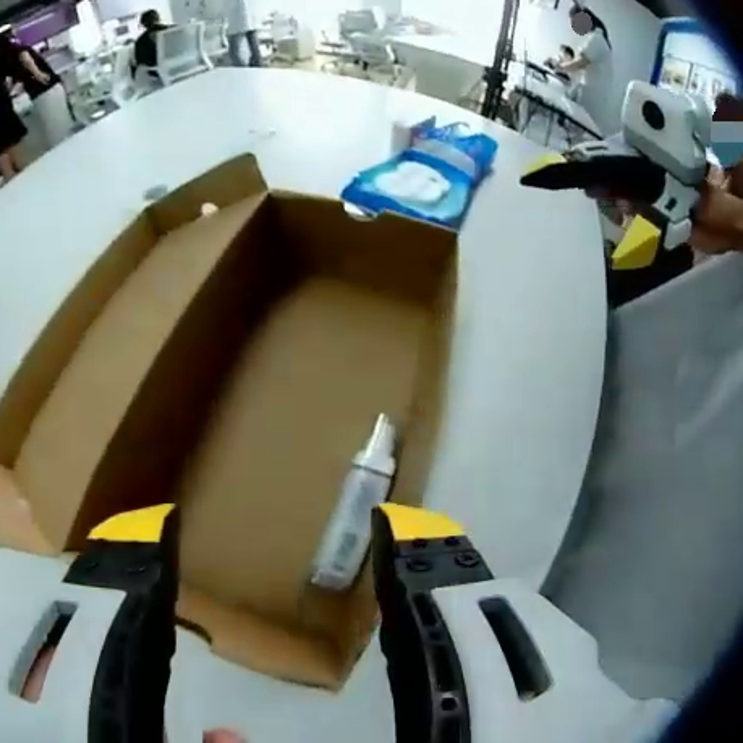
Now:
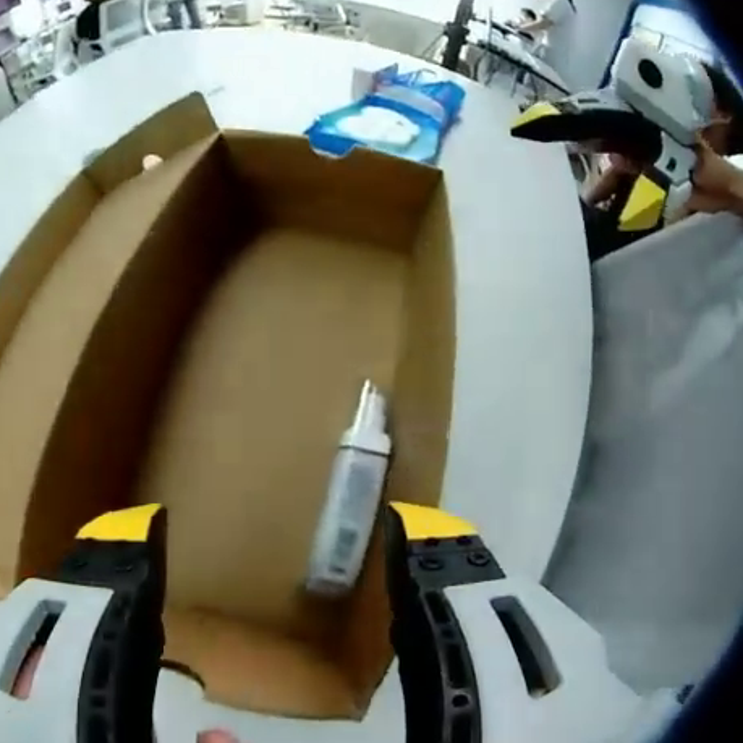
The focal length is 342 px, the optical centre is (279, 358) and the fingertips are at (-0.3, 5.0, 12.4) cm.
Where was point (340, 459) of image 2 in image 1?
[351, 476]
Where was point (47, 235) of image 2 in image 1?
[114, 262]
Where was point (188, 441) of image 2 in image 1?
[225, 456]
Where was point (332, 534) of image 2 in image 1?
[338, 538]
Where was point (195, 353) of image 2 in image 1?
[237, 383]
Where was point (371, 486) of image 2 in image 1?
[375, 500]
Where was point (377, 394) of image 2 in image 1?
[389, 424]
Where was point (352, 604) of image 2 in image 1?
[349, 598]
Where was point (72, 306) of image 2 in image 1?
[136, 326]
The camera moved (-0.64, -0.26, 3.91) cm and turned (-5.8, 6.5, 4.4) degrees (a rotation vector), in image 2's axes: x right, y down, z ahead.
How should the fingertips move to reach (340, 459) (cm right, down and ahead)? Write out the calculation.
Match in image 1: (351, 476)
Lens distortion: too large to triangulate
Estimated depth ≈ 17.2 cm
Right of the camera ≈ 3.2 cm
Down from the camera ≈ 5.3 cm
Offset = (right, down, depth) − fingertips = (3.2, 5.3, 17.2) − (-0.3, 5.0, 12.4) = (3.5, 0.3, 4.8) cm
Between the fingers? no
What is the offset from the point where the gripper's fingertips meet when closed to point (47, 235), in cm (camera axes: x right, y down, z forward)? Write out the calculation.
Match in image 1: (114, 262)
Lens distortion: too large to triangulate
Estimated depth ≈ 22.6 cm
Right of the camera ≈ -19.5 cm
Down from the camera ≈ -10.3 cm
Offset = (right, down, depth) − fingertips = (-19.5, -10.3, 22.6) − (-0.3, 5.0, 12.4) = (-19.2, -15.3, 10.2) cm
Between the fingers? no
